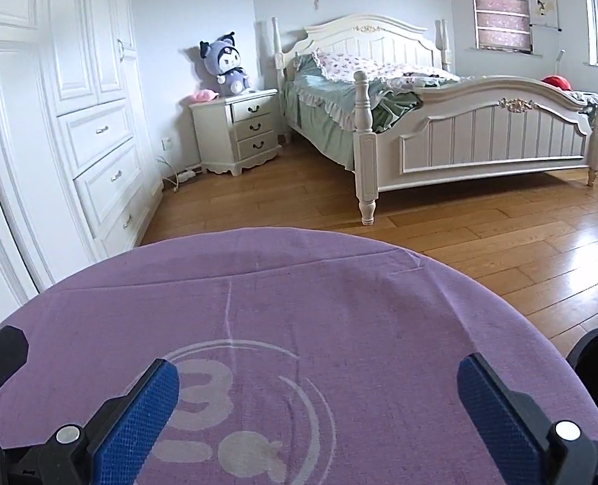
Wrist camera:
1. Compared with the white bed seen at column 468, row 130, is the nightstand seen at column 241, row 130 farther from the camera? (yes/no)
yes
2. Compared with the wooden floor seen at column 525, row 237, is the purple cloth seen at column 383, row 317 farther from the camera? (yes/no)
no
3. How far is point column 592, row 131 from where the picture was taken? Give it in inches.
It's about 66.1 in away.
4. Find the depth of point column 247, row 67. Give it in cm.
293.4 cm or so.
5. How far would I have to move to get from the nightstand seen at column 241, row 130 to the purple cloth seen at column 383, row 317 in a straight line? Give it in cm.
Around 250.2 cm, point to point.
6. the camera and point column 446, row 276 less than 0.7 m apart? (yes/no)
yes
